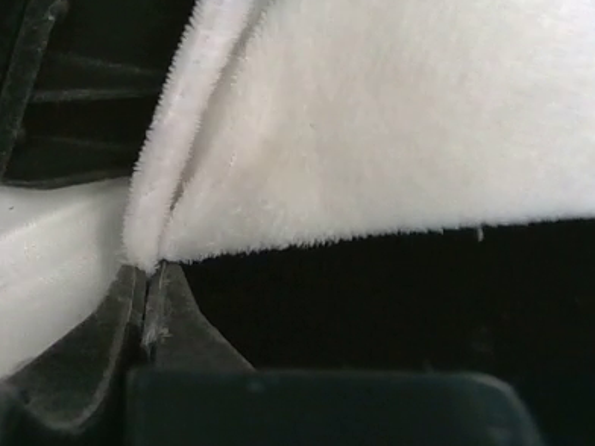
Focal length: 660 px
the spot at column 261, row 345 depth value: 14.3 centimetres
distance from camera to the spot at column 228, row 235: 13.8 centimetres
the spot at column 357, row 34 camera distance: 12.6 centimetres
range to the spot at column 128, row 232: 13.7 centimetres
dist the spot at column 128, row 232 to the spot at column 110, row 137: 2.2 centimetres
